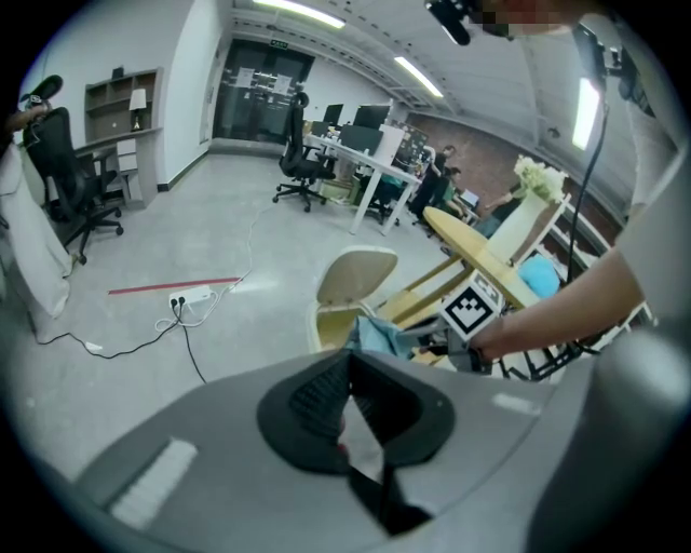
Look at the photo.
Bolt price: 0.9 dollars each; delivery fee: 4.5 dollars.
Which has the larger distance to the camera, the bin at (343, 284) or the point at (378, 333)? the bin
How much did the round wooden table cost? Can't tell from the photo.
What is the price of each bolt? 0.9 dollars
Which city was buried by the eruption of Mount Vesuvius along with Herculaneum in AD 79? Pompeii
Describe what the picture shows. A fisheye view of an office with desks, black chairs, a wooden table with white flowers, and an arm reaching in beside a black-and-white square marker.
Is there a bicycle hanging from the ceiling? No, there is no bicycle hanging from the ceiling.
